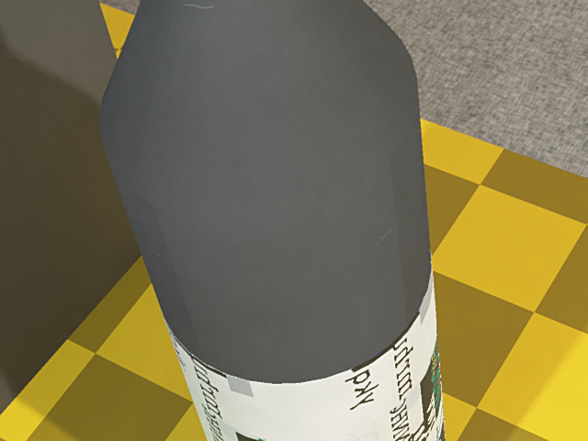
> In three-dimensional space, how far apart are the surface at (12, 340) and the surface at (254, 365)? [cm] Return JSON.
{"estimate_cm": 21.3}
> From the camera's viewpoint, is the surface at (254, 365) closer in than the surface at (12, 340)? Return JSON.
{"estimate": true}
> Compare the surface at (81, 58) with the surface at (365, 126): which one is closer to the camera? Return JSON.
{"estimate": "surface at (365, 126)"}
> Does the camera see the surface at (454, 46) from a shorter distance than the surface at (53, 44)? Return JSON.
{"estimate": false}
